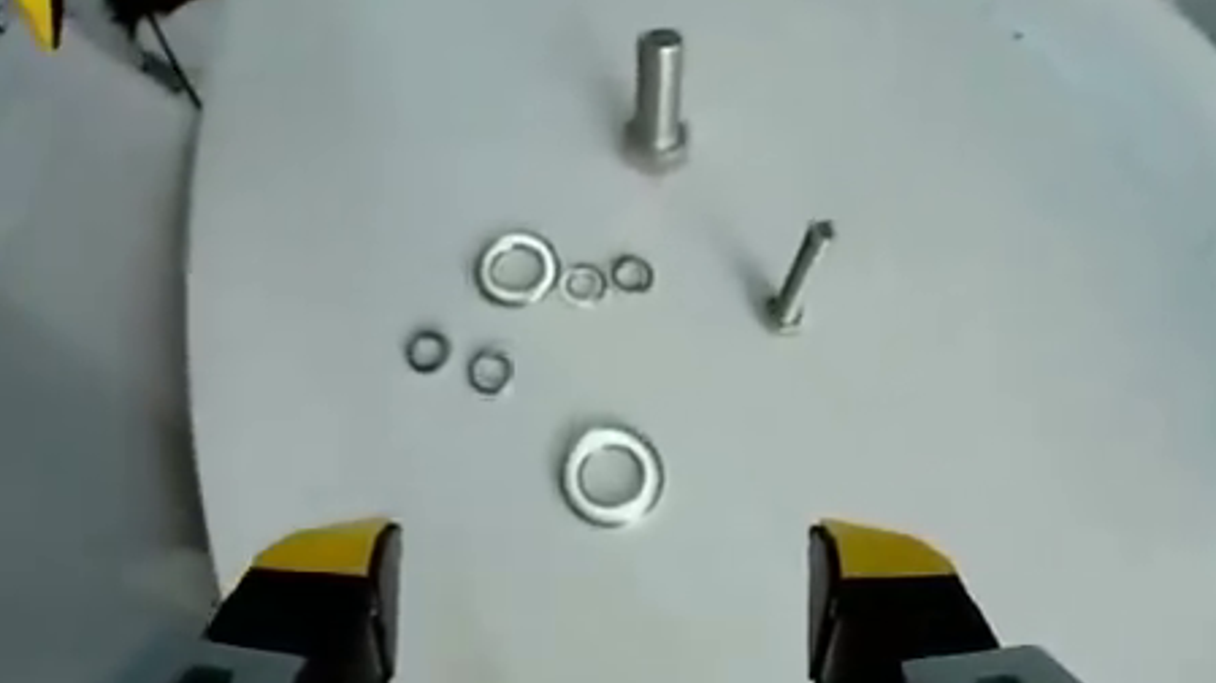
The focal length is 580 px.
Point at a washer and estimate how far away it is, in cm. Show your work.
Pixel: (605, 437)
Endpoints: (561, 477), (662, 477)
Size in pixels = 662 − 561 = 101 px
Physical size ≈ 3.4 cm
Depth = focal length × physical size ÷ size in pixels = 580 × 3.4 ÷ 101 = 19.5 cm
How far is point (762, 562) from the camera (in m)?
0.169
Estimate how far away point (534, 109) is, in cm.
28.8
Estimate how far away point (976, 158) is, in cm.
25.5
